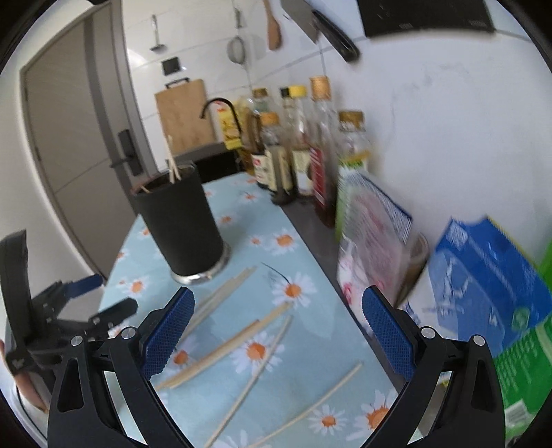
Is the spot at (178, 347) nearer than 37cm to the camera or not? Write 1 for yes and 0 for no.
1
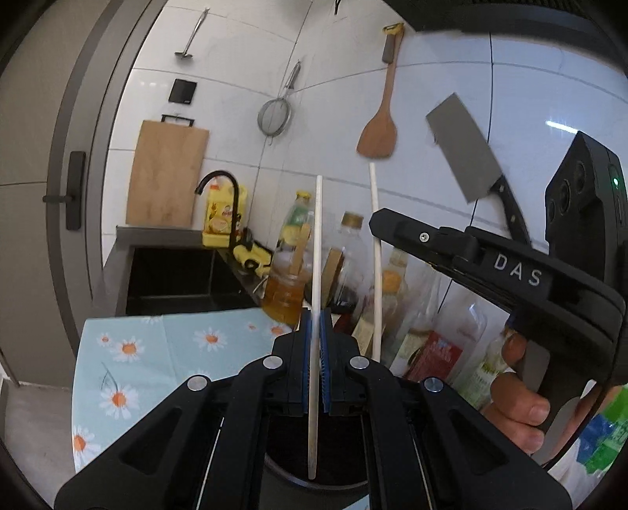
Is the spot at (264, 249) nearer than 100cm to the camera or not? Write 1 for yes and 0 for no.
1
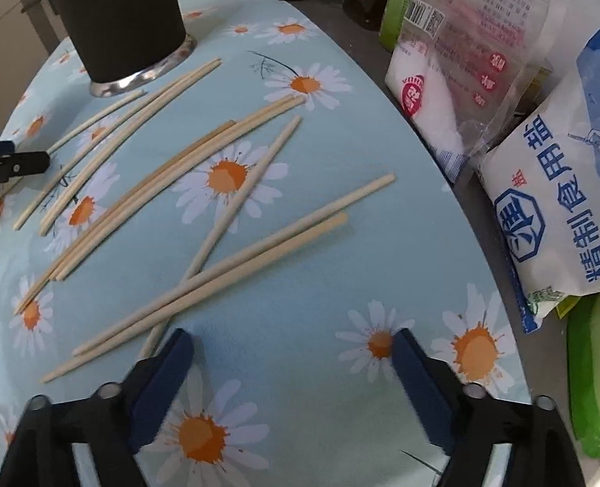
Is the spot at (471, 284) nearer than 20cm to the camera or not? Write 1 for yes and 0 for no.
1
